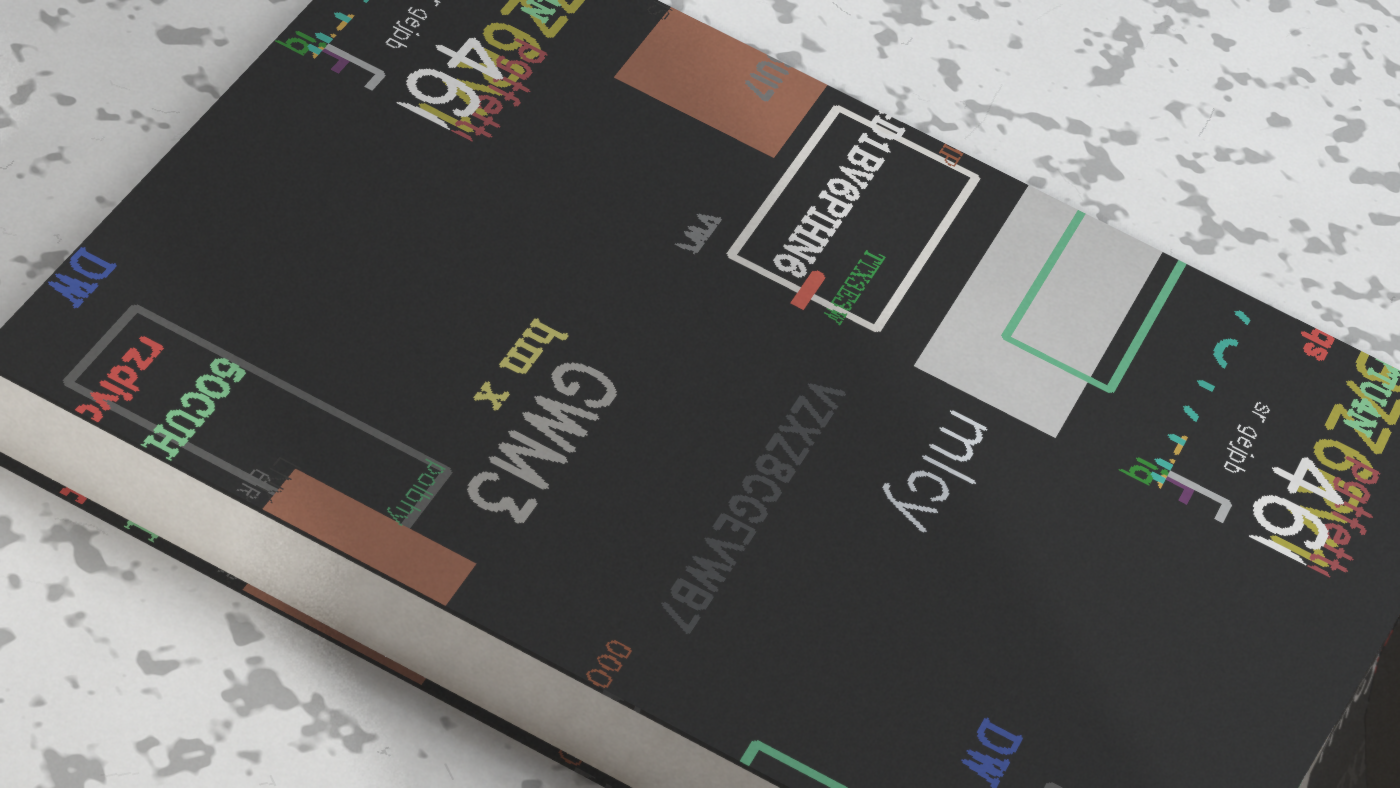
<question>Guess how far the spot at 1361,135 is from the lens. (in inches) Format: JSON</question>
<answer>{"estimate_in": 26.0}</answer>
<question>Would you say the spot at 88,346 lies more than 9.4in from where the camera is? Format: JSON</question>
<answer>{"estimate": true}</answer>
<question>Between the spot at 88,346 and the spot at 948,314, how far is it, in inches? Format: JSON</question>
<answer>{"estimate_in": 5.3}</answer>
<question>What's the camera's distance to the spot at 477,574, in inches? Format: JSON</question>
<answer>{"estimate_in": 20.2}</answer>
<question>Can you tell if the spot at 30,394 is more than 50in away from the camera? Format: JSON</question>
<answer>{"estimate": false}</answer>
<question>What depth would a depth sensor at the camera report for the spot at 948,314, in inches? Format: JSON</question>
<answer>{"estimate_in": 22.5}</answer>
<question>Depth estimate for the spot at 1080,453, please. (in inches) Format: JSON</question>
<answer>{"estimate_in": 22.0}</answer>
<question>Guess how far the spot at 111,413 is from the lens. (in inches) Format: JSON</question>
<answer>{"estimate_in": 20.3}</answer>
